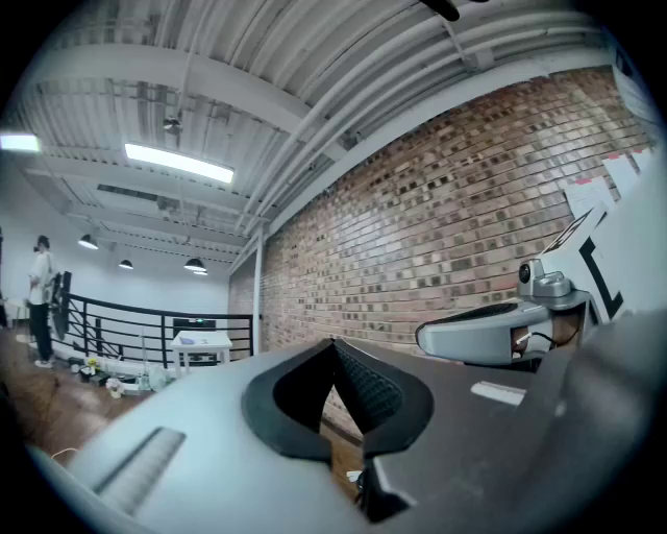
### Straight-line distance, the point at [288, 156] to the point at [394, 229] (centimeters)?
157.7 centimeters

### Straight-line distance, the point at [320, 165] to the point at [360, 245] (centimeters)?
135.7 centimeters

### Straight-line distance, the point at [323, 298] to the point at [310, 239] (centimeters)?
72.4 centimeters

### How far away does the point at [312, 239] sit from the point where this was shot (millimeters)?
1787 millimeters

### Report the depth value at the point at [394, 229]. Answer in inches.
41.5 inches

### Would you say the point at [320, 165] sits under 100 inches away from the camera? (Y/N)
Y

